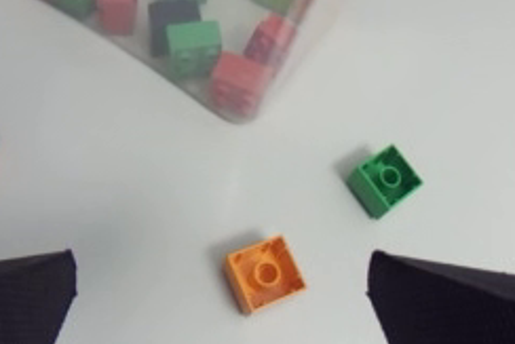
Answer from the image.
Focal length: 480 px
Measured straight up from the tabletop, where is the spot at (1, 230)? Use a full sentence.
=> The spot at (1, 230) is 0.000 metres above the tabletop.
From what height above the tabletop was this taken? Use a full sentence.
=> The lens's height over the tabletop is 0.250 metres.
